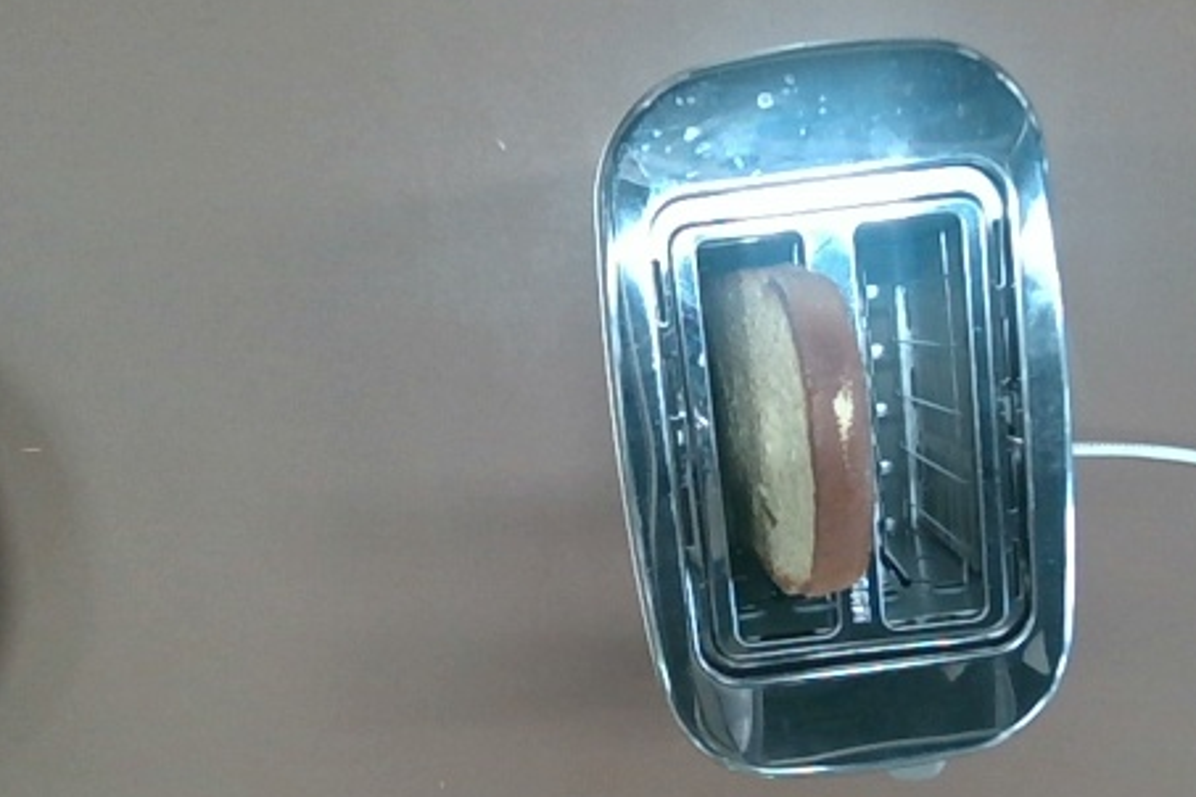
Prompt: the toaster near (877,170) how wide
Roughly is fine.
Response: Best guess: 16 centimeters.

